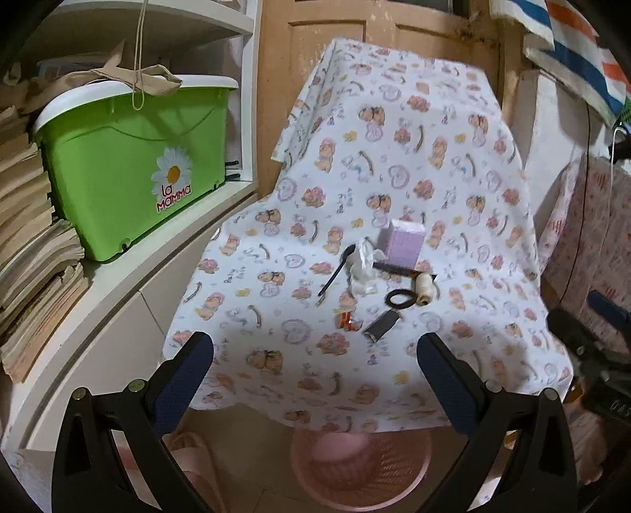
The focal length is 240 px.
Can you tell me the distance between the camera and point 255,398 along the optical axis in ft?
0.871

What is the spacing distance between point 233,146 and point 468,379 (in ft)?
2.178

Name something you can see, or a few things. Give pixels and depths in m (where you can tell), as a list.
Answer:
- black spoon (335, 272): 0.324 m
- crumpled clear plastic wrapper (365, 268)
- red-orange scrap (347, 320): 0.267 m
- dark flat wrapper (381, 326): 0.256 m
- teddy-bear cloth (394, 166): 0.314 m
- black hair band (401, 298)

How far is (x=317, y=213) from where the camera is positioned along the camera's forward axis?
346 millimetres

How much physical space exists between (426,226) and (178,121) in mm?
455

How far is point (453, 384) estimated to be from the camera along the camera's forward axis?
0.228 ft

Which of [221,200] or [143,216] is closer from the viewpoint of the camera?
[143,216]

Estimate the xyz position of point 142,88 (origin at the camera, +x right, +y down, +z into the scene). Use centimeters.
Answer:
(-22.8, -23.3, 19.7)

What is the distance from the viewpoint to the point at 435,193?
31.9 centimetres

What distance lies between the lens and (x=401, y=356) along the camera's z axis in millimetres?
230

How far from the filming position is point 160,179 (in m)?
0.342

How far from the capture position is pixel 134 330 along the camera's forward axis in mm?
297

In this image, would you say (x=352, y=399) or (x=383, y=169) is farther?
(x=383, y=169)

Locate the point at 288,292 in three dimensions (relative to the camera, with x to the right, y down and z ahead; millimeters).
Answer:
(-32, 37, 302)

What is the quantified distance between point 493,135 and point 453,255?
8.43 inches

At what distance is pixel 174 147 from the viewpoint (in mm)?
343

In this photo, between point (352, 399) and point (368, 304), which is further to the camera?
point (368, 304)

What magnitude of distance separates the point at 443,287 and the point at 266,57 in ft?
2.497
